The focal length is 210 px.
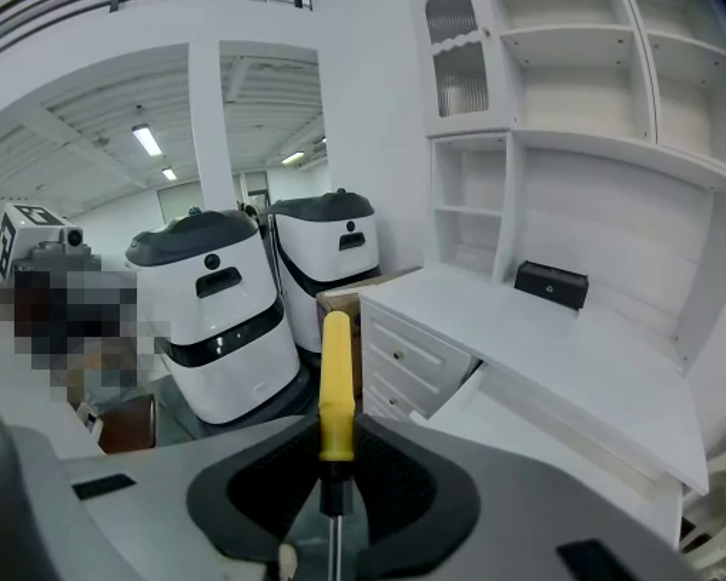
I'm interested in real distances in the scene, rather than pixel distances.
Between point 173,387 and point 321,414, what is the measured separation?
1.800m

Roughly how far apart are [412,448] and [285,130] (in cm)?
463.9

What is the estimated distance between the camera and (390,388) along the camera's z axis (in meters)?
0.681

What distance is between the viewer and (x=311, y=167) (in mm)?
4056

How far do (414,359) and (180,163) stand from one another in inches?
208.07

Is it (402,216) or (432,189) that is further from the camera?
(402,216)

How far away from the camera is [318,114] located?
9.710ft

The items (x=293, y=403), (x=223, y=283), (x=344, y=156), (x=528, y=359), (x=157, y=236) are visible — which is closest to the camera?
(x=528, y=359)

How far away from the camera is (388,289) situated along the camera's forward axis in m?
0.693

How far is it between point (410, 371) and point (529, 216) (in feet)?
2.310

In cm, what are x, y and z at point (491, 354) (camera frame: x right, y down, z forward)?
(25.7, 12.1, 38.7)

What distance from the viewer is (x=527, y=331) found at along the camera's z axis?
1.473ft

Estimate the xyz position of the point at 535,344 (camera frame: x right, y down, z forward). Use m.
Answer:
(0.384, 0.109, 0.405)

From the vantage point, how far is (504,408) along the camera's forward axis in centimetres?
39.1

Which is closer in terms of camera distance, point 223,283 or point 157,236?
point 157,236

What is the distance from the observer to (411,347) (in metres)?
0.549

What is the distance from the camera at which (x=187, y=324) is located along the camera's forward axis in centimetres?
55.3

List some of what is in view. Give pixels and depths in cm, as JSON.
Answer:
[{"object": "screwdriver", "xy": [334, 383], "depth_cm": 11.8}]
